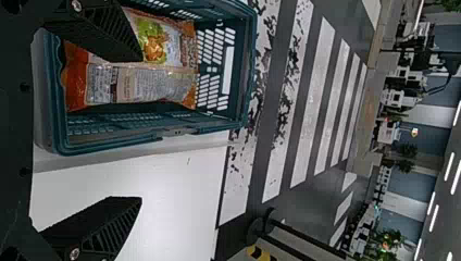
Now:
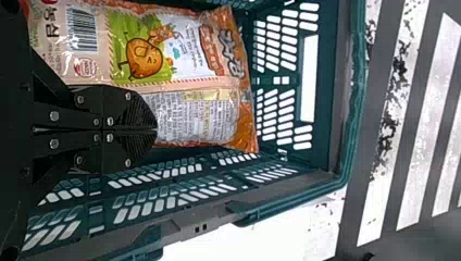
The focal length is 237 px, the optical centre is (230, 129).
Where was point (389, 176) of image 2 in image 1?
[286, 145]
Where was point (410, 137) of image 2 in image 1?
[300, 114]
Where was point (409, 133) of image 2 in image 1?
[299, 110]
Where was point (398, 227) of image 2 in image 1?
[291, 185]
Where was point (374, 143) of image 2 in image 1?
[275, 118]
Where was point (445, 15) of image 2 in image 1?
[323, 18]
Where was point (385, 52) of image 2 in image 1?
[283, 44]
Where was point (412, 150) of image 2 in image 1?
[301, 124]
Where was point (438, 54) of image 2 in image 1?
[319, 49]
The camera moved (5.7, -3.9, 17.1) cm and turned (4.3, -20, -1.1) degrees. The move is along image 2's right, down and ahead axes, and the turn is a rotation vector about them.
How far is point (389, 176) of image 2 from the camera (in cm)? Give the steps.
Match in image 1: (286, 145)
Lens distortion: small
With the camera's turn undone = (286, 145) rotated by (-4.3, 20, 1.1) degrees = (386, 169)
Disparity in y = 169 − 176 = -7 px, too small to triangulate
Depth ≈ 223.1 cm
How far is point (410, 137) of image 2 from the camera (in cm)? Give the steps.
Match in image 1: (300, 114)
Lens distortion: small
With the camera's turn undone = (300, 114) rotated by (-4.3, 20, 1.1) degrees = (405, 133)
Disparity in x = 405 − 410 = -5 px, too small to triangulate
Depth ≈ 232.7 cm
